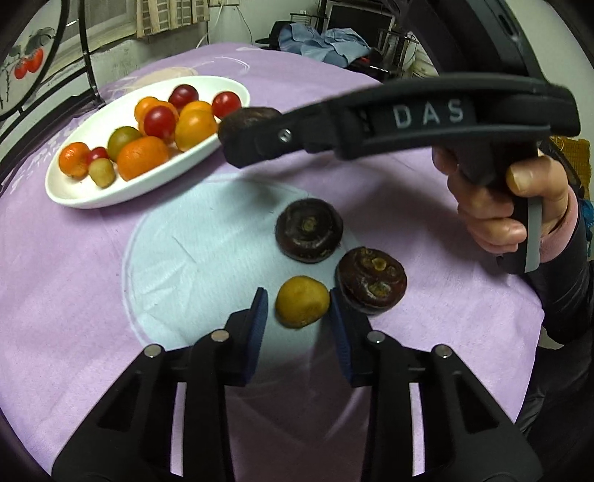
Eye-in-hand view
the small yellow fruit at (302,306) further than 200 mm from cam
Answer 'null' if you can't see it.
no
Tell me how far into the scene the surface at (192,65) sits, measured from the camera. (in millimeters)
It's 345 mm away.
Is the surface at (320,230) at a shallower depth than the surface at (354,72)?
yes
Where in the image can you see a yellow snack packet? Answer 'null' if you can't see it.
null
